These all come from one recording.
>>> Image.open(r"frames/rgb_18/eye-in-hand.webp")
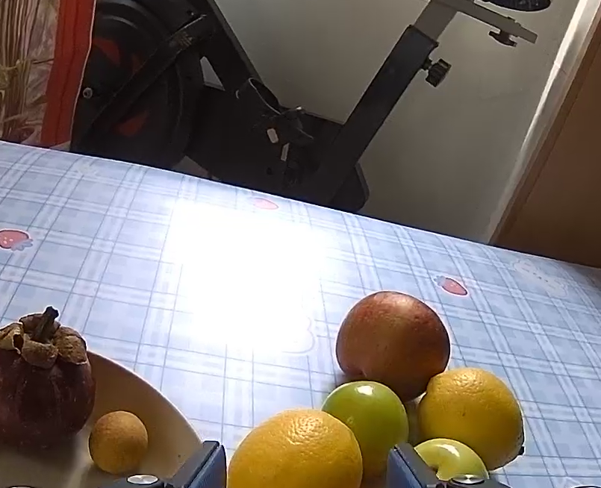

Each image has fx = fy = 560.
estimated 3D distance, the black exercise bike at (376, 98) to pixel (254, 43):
1.7 ft.
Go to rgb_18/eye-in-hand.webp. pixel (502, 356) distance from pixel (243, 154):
2.9 ft.
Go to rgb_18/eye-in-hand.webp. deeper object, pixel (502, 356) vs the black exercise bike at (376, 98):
The black exercise bike at (376, 98).
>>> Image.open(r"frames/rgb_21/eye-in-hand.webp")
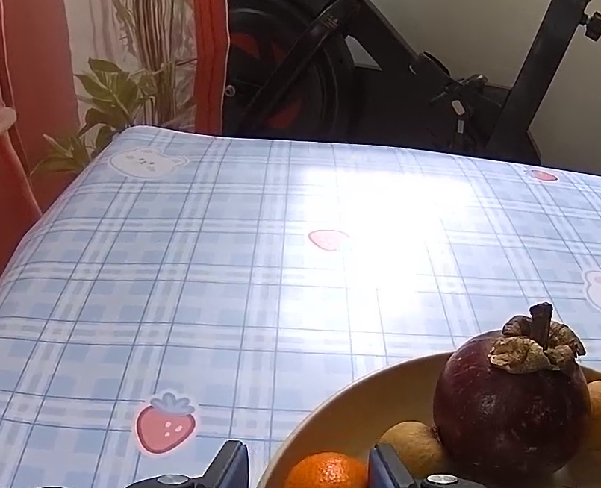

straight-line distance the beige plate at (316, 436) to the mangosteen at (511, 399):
0.2 ft.
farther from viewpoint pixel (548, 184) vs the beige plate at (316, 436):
Pixel (548, 184).
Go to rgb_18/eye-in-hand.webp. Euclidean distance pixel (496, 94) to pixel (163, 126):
2.5 ft.
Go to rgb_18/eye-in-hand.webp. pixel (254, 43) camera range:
4.6 ft.
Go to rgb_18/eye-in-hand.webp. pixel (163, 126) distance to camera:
4.0 ft.
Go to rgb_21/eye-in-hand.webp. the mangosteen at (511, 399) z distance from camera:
0.6 ft.
